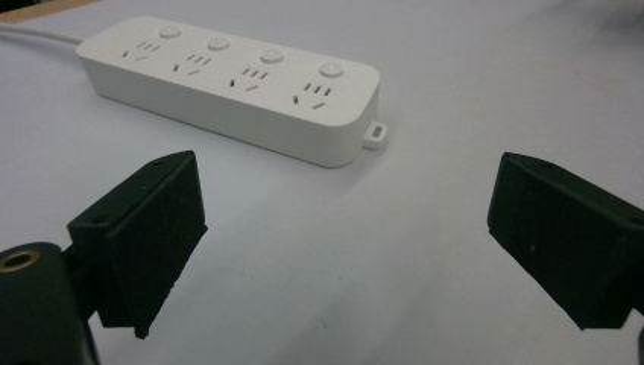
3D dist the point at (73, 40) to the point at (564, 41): 42.9 centimeters
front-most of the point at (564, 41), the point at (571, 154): The point at (571, 154)
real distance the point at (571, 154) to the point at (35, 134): 34.3 centimeters
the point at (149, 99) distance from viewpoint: 21.8 centimeters
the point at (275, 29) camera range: 31.6 centimeters
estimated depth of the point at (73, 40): 25.9 centimeters
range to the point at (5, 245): 15.9 centimeters
